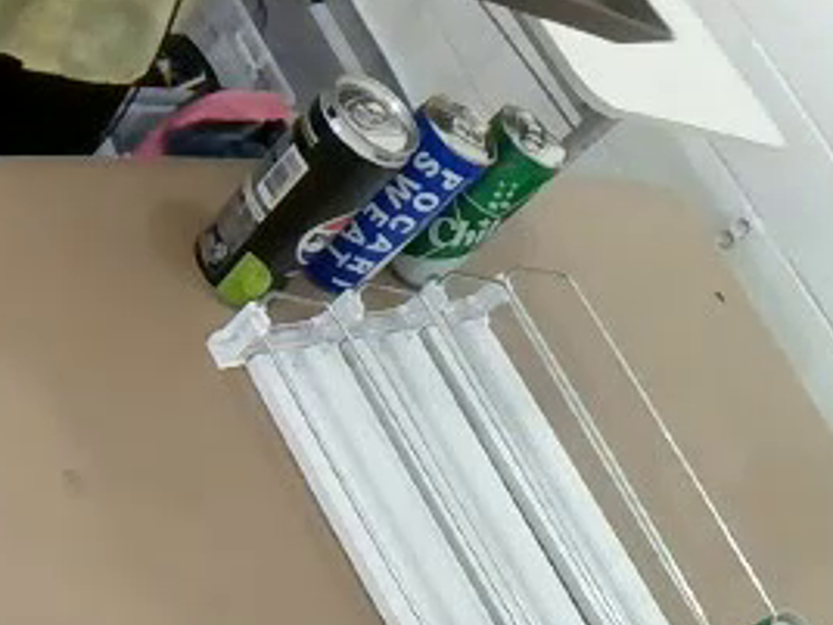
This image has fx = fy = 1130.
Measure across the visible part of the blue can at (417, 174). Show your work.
Physical span ≈ 13.1 cm
Edges: (317, 283), (473, 115)
Span in pixels = √((473 - 317)² + (283 - 115)²) = 229 px
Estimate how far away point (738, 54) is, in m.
2.036
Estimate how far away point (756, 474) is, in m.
0.957
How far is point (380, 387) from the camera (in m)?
0.639
